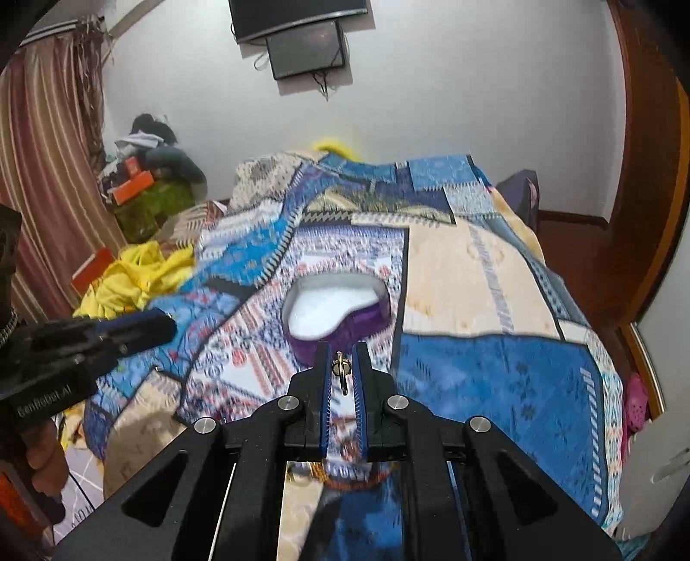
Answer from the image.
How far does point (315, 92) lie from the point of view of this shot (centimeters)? ~118.2 centimeters
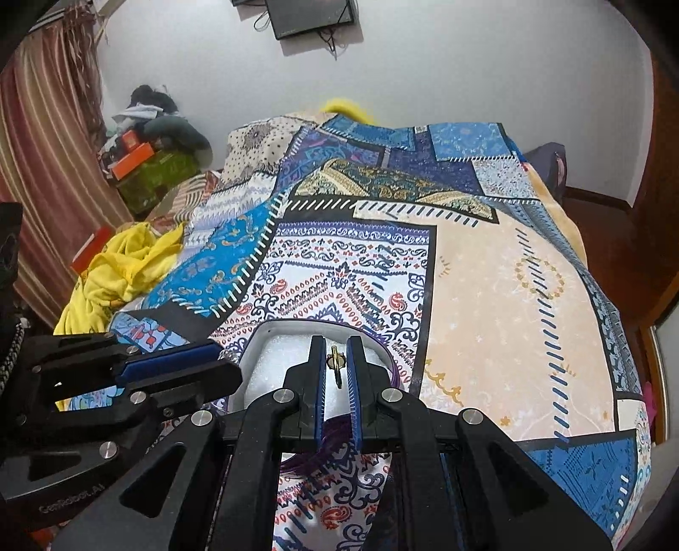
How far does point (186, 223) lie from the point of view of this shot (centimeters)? ~66.0 centimeters
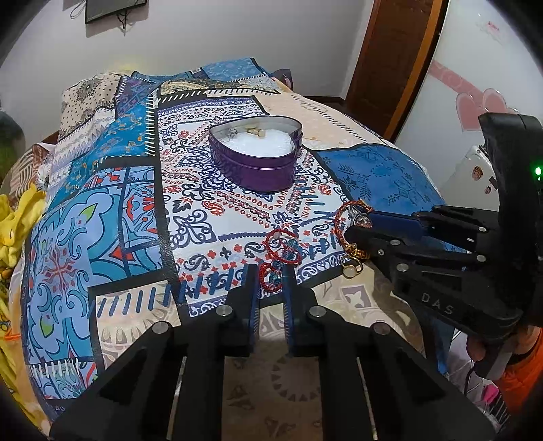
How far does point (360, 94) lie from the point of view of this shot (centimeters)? ~169.2 centimeters
